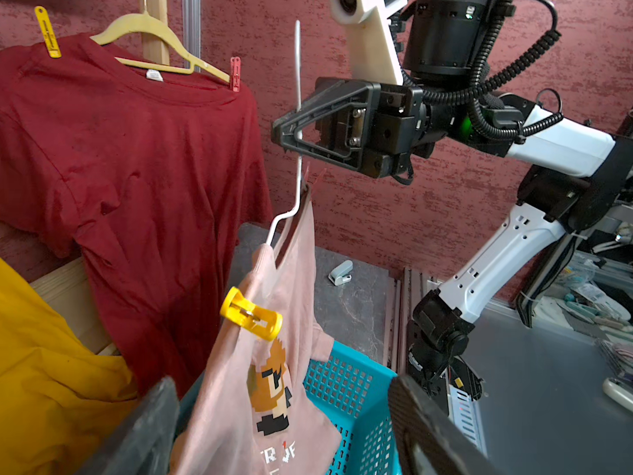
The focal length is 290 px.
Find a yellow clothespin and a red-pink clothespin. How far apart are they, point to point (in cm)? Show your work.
Yellow clothespin: at (238, 309), depth ~ 14.9 cm
Red-pink clothespin: at (235, 88), depth ~ 56.8 cm
Gap in the image plane ~ 29.6 cm
Depth gap = 56.8 - 14.9 = 41.9 cm
Distance = sqrt(gap in the image plane**2 + depth gap**2) = sqrt(29.6**2 + 41.9**2) = 51.3 cm
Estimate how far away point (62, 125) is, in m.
0.45
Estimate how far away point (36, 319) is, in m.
0.41
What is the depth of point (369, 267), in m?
0.84
